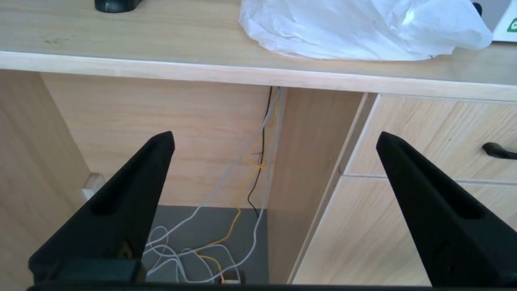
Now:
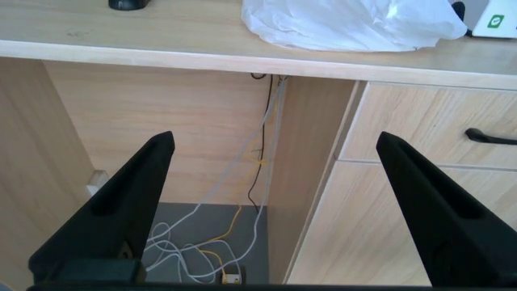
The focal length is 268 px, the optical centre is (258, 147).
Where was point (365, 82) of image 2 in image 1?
[375, 94]
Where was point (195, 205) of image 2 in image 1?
[195, 208]
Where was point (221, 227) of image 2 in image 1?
[220, 231]
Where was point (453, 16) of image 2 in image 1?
[480, 24]
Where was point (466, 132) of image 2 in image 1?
[483, 147]
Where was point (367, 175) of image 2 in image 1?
[374, 189]
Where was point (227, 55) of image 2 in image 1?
[223, 65]
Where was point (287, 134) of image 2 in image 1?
[288, 139]
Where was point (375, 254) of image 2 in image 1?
[379, 266]
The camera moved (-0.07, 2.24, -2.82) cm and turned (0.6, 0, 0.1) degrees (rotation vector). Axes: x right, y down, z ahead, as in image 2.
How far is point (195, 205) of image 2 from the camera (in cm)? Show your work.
Match in image 1: (195, 208)
Lens distortion: small
Without the rotation = (195, 208) rotated by (-0.6, 0, -0.1) degrees = (195, 211)
Parallax in y = 211 - 205 = 6 px, too small to triangulate
Depth ≈ 127.0 cm
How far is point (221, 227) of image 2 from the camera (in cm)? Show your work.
Match in image 1: (220, 231)
Lens distortion: small
Without the rotation = (220, 231) rotated by (-0.6, 0, -0.1) degrees = (220, 234)
Parallax in y = 234 - 227 = 7 px, too small to triangulate
Depth ≈ 120.7 cm
